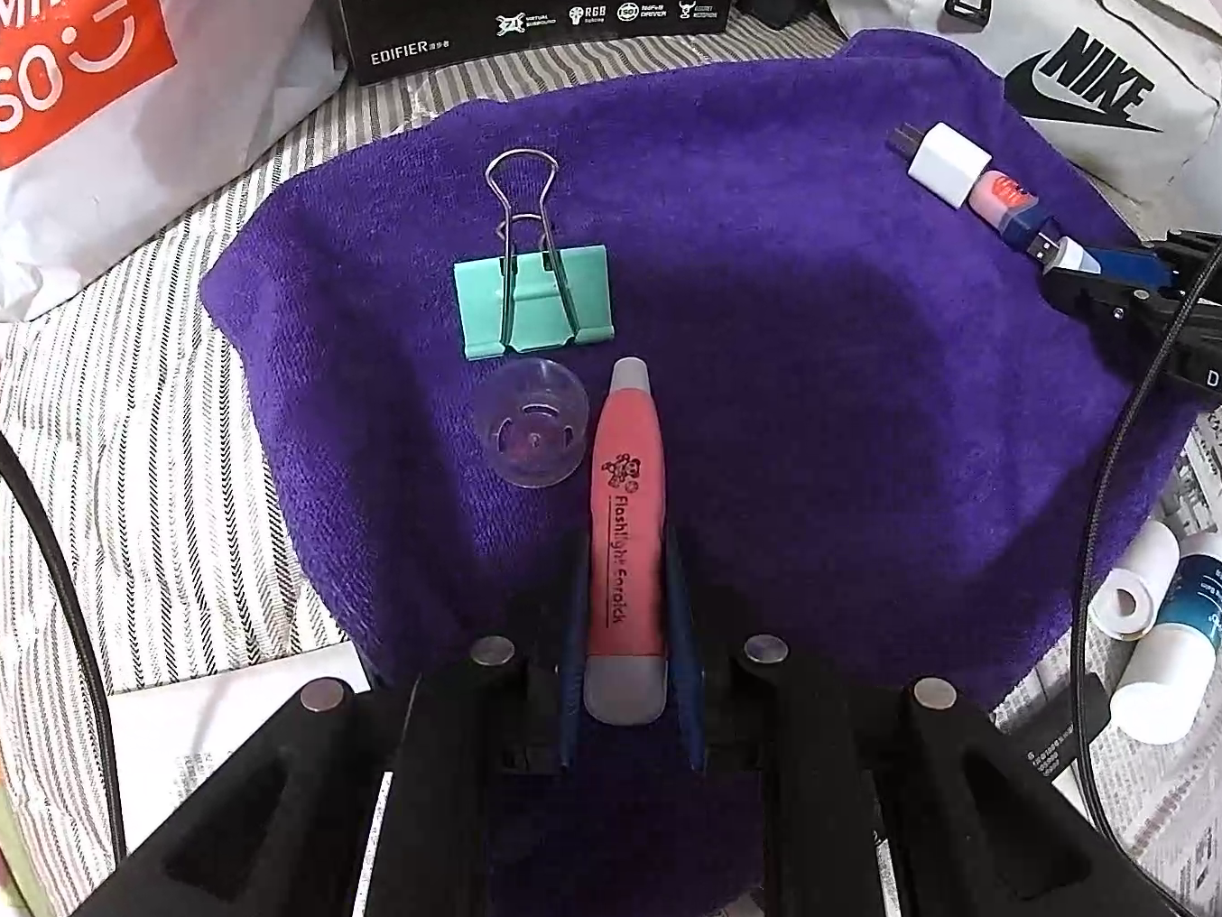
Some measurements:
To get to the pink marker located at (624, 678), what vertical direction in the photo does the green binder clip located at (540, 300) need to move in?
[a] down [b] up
a
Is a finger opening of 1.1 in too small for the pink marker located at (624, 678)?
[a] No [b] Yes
a
